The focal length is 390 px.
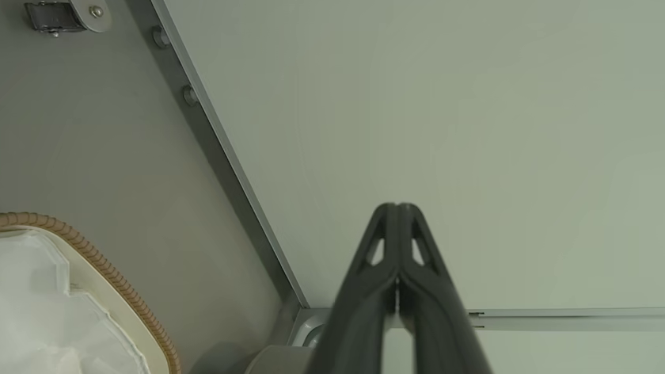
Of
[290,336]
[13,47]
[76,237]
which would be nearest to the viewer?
[76,237]

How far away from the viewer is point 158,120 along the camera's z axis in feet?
2.204

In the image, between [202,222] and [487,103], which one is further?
[202,222]

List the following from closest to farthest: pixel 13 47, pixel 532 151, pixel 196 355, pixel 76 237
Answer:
pixel 76 237, pixel 13 47, pixel 532 151, pixel 196 355

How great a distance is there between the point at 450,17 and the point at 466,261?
45.3 centimetres

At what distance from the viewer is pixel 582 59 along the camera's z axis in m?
0.473

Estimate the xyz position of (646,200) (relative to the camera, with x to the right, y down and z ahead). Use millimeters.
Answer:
(503, 20, 552)

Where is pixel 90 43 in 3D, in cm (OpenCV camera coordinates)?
(-32.7, -19.6, 57.0)

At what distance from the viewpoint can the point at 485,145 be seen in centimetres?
58.3

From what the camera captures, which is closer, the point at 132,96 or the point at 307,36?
the point at 307,36

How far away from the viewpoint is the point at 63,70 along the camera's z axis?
1.745 ft

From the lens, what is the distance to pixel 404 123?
600mm

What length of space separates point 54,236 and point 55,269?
43mm

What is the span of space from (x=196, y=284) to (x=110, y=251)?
0.593 feet

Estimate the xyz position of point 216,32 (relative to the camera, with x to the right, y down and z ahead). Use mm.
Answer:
(-166, -227, 595)

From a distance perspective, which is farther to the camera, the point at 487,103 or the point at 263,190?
the point at 263,190

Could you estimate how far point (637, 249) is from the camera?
60.8 centimetres

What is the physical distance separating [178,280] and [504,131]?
1.900ft

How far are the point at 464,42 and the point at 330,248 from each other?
1.542ft

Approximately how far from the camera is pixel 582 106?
50.5cm

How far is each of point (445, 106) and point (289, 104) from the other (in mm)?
246

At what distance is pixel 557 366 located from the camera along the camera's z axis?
2.633ft

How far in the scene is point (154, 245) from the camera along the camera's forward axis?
63.8 centimetres
